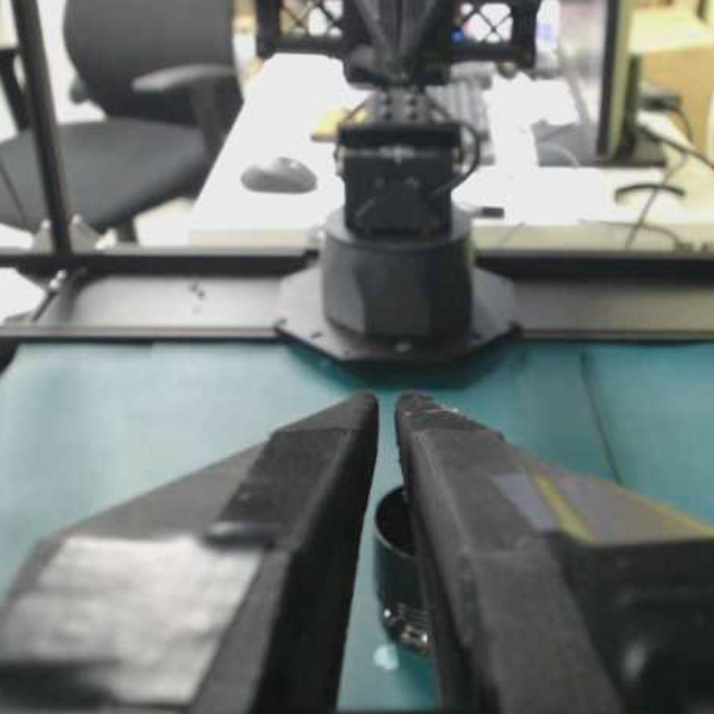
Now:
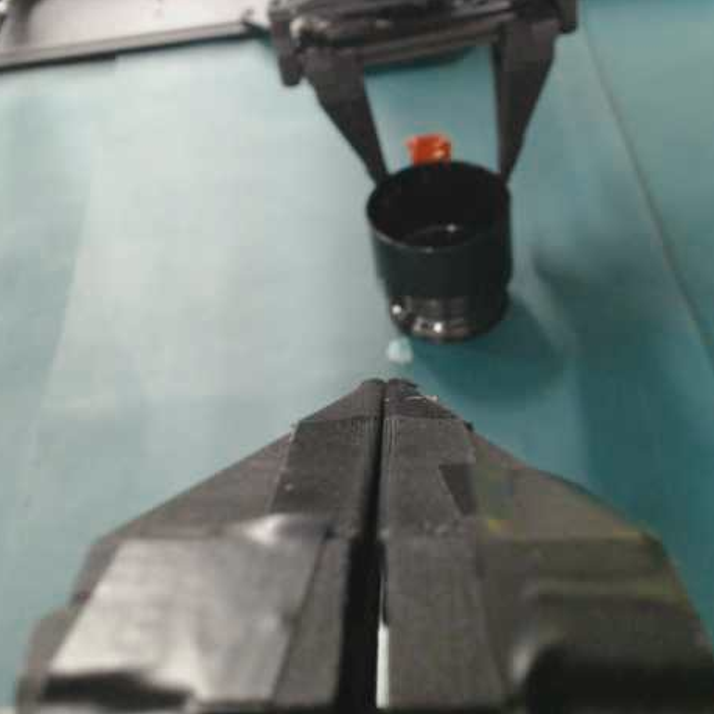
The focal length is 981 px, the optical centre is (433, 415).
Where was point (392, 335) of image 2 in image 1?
[382, 639]
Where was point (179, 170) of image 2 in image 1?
[195, 453]
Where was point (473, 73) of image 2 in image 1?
[481, 401]
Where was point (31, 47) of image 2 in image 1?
[75, 324]
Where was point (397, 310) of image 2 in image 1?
[388, 614]
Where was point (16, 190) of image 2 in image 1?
[36, 451]
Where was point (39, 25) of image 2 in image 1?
[86, 306]
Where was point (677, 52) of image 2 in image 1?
[669, 404]
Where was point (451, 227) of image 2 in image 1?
hidden
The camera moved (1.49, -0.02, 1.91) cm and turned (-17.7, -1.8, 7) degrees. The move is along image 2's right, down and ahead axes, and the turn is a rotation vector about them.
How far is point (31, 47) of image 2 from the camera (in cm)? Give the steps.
In image 1: (75, 324)
Lens distortion: too large to triangulate
Depth ≈ 77.4 cm
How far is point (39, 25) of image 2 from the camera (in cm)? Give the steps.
In image 1: (86, 306)
Lens distortion: too large to triangulate
Depth ≈ 81.6 cm
